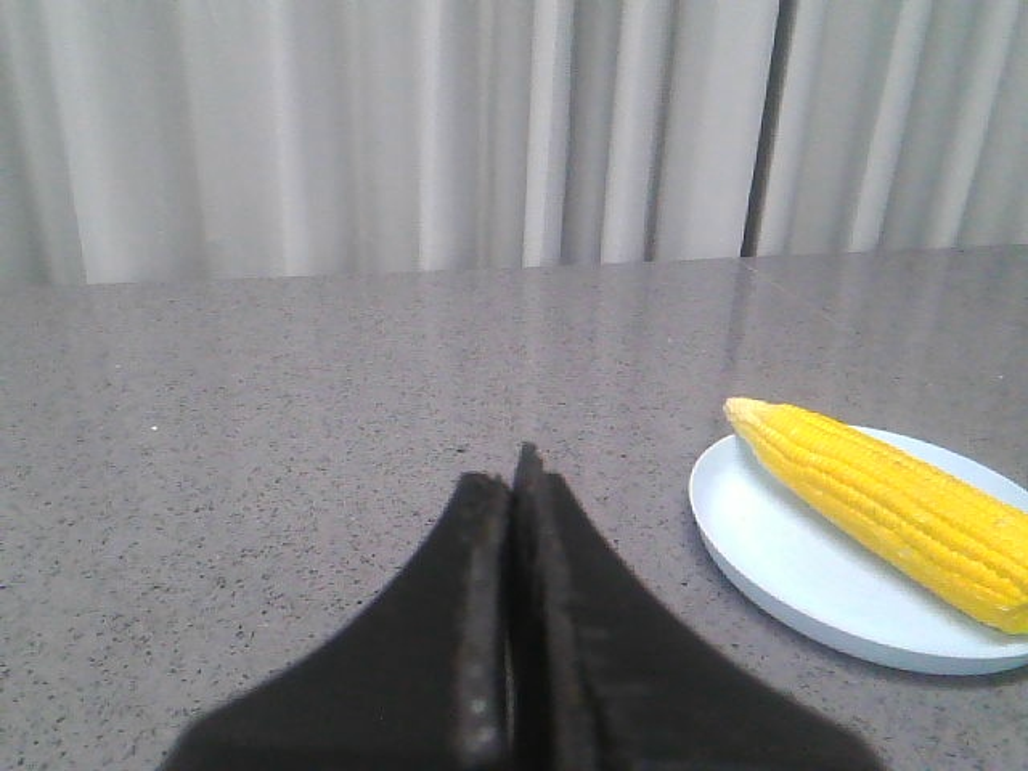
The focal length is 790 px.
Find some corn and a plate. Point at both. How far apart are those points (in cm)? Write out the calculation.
Corn: at (948, 534), depth ≈ 34.6 cm
Plate: at (787, 558), depth ≈ 38.5 cm
Offset in the image plane ≈ 6.0 cm
Depth offset = 38.5 - 34.6 = 3.9 cm
Straight-line distance = √(offset in the image plane² + depth offset²) = √(6.0² + 3.9²) = 7.2 cm
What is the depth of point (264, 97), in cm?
69.0
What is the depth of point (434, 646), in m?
0.072
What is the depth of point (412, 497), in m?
0.428
